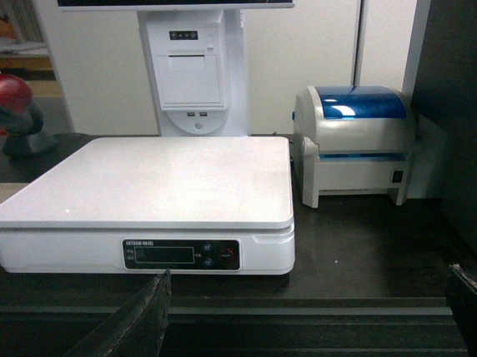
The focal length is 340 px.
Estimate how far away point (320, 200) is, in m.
0.583
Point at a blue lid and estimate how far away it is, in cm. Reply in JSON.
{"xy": [382, 107], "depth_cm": 50.0}
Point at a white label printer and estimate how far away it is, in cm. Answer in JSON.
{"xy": [354, 131], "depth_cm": 49.6}
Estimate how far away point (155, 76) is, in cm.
59.4
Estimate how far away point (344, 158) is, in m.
0.516
